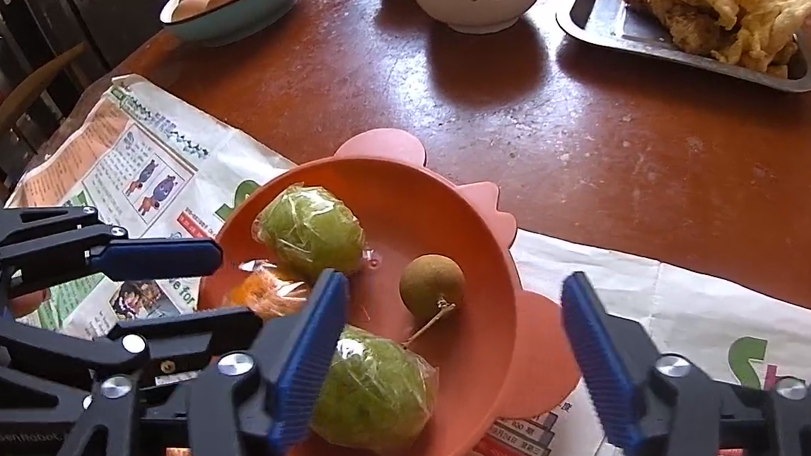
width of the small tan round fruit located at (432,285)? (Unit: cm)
That'd be about 2.6 centimetres.
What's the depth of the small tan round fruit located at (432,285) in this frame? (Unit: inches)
I'd estimate 6.4 inches.
